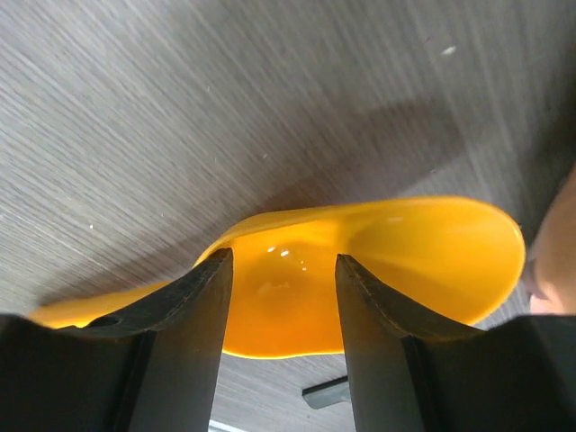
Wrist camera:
Prompt: Farther one, the spot at (517,90) or the spot at (232,22)?
Response: spot at (517,90)

Prompt: How far back from the lens is the spot at (429,91), in cm? A rough figure will do.
Response: 13

Prompt: I'd like the distance from the camera to the spot at (158,186). (Unit: cm) A rough figure will do.
Response: 14

